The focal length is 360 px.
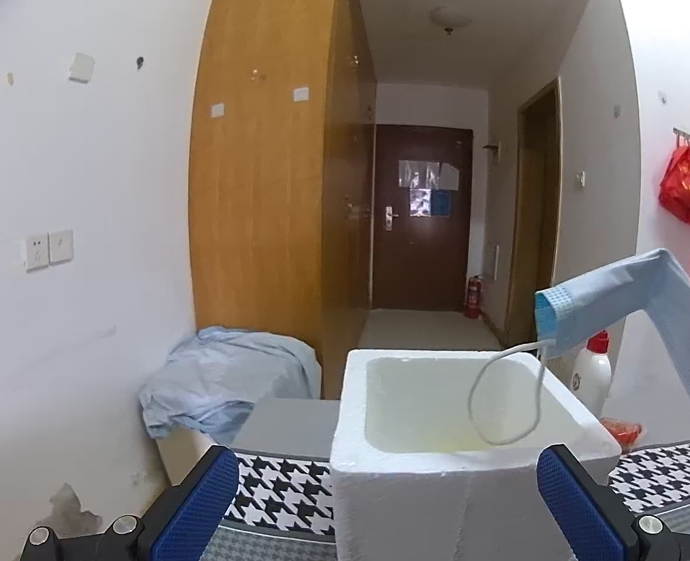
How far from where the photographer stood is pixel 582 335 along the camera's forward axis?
0.499 ft

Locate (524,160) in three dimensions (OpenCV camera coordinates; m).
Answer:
(1.365, -1.004, 2.483)

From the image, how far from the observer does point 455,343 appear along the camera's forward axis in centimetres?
289.0

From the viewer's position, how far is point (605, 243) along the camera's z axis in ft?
4.409

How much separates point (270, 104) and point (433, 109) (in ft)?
9.289

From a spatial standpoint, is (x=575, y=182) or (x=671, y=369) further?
(x=575, y=182)

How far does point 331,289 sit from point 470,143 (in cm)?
282.9

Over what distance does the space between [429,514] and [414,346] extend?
274.9cm

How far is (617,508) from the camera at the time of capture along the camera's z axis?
0.179 feet

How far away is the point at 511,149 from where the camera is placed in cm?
275.8

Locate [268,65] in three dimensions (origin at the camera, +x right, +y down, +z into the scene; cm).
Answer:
(-33.8, -90.7, 129.0)

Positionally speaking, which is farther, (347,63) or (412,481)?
(347,63)

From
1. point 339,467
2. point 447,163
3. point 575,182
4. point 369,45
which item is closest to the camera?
point 339,467

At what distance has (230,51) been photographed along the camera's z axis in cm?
129.5

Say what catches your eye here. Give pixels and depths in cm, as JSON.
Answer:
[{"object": "wooden wardrobe", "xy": [266, 168], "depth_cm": 136.9}, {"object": "pale cloth", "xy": [225, 374], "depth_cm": 116.4}, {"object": "table", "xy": [279, 479], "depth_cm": 36.4}, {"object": "white foam box", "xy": [442, 520], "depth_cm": 16.1}, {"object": "dark door", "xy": [418, 226], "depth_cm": 380.6}]

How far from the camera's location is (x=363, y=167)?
2.886 m

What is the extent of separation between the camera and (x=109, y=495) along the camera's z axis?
81.9 cm

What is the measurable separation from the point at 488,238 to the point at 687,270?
2481mm
